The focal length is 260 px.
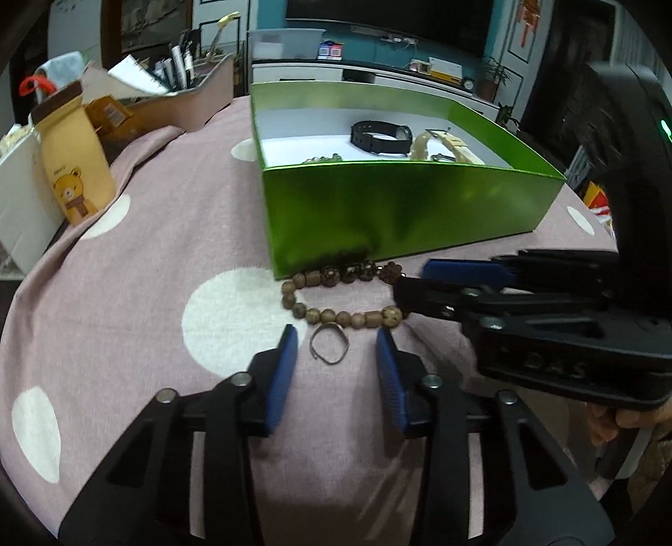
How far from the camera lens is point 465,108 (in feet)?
0.88

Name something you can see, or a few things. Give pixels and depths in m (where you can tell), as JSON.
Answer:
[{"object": "thin metal ring", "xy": [330, 347]}, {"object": "dotted tablecloth", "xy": [147, 261], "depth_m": 0.146}, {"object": "brown wooden bead bracelet", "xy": [336, 294]}, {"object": "yellow bear pouch", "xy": [74, 168]}, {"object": "white container", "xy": [21, 198]}]

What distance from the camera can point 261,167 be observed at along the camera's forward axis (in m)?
0.10

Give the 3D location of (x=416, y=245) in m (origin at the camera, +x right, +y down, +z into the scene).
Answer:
(0.053, -0.014, 0.165)

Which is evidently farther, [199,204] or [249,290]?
[199,204]

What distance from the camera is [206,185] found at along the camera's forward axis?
0.677 feet

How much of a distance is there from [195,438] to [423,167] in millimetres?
170

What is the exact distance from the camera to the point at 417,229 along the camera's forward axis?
0.15 metres

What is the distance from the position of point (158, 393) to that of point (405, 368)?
8.9 centimetres

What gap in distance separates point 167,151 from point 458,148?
1.055 ft

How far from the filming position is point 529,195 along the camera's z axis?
6.41 inches

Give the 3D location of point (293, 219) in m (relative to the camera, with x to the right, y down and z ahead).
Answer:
(-0.020, -0.022, 0.118)

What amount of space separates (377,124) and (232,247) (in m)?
0.24

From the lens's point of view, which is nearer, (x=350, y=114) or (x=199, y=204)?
(x=199, y=204)

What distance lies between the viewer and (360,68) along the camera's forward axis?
1.37 metres

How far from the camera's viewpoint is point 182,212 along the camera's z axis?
0.18 metres

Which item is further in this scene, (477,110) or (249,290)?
(477,110)

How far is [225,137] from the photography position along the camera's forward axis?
0.28 metres
